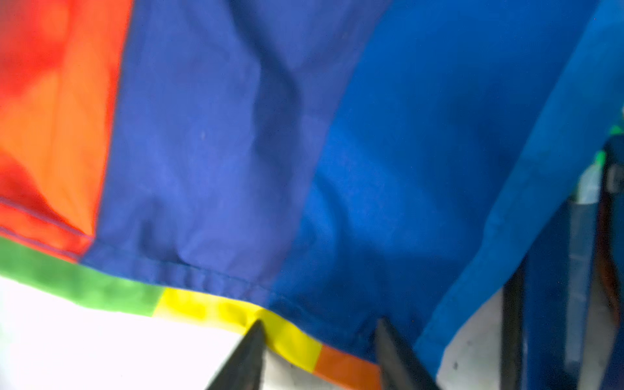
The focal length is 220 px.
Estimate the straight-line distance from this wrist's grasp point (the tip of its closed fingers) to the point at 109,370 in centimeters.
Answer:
9.7

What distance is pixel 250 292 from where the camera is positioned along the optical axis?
0.301 ft

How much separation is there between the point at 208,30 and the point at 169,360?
5.12 inches

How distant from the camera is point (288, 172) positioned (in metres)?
0.087

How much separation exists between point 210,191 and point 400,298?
0.086m

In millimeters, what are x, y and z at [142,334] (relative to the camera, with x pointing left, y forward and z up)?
(78, 98, -55)

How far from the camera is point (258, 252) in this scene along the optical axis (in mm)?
90

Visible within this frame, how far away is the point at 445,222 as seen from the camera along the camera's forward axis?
0.089 m

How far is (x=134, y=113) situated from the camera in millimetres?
81

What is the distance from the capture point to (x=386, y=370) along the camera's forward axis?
0.077 metres

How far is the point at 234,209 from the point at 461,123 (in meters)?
0.096

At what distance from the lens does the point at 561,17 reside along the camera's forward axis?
0.081 metres

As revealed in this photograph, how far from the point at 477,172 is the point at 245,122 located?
0.306ft

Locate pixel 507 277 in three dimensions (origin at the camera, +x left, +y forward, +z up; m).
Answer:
(-0.078, 0.089, -0.028)

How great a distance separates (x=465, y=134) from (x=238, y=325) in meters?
0.120

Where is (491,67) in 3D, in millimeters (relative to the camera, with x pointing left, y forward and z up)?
(-69, 86, 50)

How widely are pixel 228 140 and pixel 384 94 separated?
63 mm

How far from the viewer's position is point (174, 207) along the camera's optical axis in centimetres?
8.5

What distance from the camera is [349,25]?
82mm

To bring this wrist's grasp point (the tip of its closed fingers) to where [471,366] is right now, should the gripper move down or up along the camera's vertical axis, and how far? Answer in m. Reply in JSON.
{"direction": "down", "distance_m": 0.017}

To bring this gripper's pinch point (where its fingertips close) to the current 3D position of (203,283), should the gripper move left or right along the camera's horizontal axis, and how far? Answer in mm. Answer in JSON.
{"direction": "left", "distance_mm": 45}

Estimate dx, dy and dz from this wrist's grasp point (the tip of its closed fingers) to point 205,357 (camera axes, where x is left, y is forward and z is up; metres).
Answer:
(0.050, 0.005, -0.015)
